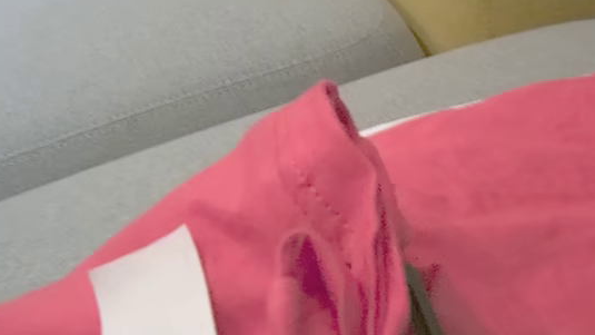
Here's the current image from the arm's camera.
Prompt: Pixel (15, 219) and the red garment at pixel (593, 271): which is further from the camera?
Response: pixel (15, 219)

Prompt: Looking at this photo, what's the depth of pixel (457, 79) in meters? Leave out the unit.
Response: 0.331

Prompt: Give the depth of pixel (564, 84) relative to the camera. Measure in meters. Leave out the unit.
Response: 0.215

Prompt: Depth-wise, which is further back, pixel (539, 62) or pixel (210, 79)?
Response: pixel (210, 79)

Prompt: Find which of pixel (499, 33) and pixel (424, 145) lies farther from the camera.
Response: pixel (499, 33)

Prompt: What's the as-the-crow-flies distance from the red garment at pixel (593, 271) to pixel (457, 79) in meters? Leave out the unit.
Response: 0.215

